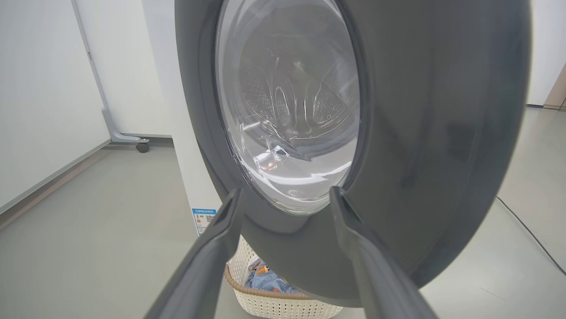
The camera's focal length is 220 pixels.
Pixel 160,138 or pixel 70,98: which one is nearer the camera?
Pixel 70,98.
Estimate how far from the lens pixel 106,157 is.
1127 millimeters.
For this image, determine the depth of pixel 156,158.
1129 millimeters.
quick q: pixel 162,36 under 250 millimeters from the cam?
No.
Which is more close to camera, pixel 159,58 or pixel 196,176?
Pixel 159,58.
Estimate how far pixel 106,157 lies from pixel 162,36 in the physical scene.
1050 millimeters.
